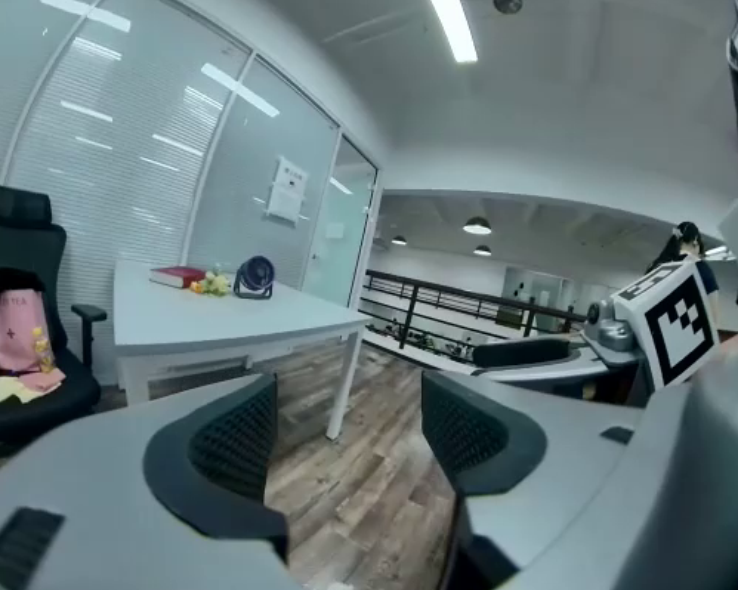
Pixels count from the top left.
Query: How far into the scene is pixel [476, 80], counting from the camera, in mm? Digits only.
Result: 1882
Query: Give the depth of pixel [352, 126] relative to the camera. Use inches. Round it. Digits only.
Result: 81
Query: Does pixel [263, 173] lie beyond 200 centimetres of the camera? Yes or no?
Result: no
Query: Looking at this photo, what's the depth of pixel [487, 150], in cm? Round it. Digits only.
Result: 222
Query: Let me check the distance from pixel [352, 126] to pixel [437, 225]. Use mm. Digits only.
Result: 3651
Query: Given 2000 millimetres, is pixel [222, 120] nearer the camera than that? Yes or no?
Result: yes
